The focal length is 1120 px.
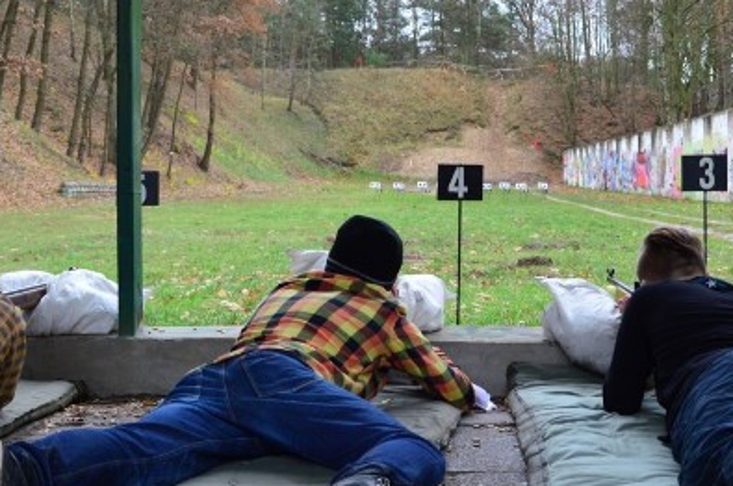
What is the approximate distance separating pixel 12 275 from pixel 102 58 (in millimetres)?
22989

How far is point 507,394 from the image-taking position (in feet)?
17.3

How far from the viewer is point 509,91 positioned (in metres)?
49.1

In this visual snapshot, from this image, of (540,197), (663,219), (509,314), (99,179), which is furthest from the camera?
(540,197)

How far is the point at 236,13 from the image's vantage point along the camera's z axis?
28543mm

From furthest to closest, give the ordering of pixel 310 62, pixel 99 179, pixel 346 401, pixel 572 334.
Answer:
pixel 310 62 > pixel 99 179 > pixel 572 334 > pixel 346 401

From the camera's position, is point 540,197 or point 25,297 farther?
point 540,197

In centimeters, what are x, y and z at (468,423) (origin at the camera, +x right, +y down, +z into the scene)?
(43, 75, 465)

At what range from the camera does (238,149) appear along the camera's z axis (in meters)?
42.0

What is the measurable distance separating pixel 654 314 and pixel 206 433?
1513 mm

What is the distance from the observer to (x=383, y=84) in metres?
55.3

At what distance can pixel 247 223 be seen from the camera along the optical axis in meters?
18.7

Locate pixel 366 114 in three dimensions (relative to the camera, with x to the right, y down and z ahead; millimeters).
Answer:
(36, -6250, 53899)

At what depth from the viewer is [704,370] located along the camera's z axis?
341cm

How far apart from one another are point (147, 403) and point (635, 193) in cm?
3141

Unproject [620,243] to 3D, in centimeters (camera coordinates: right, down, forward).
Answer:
(334, 1, 1444)

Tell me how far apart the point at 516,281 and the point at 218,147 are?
3130 cm

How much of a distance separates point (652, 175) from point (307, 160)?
721 inches

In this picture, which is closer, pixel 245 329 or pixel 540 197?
pixel 245 329

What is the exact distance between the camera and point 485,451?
13.7 ft

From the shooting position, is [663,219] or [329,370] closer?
[329,370]

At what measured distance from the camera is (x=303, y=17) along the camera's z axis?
43145mm

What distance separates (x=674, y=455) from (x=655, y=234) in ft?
2.93
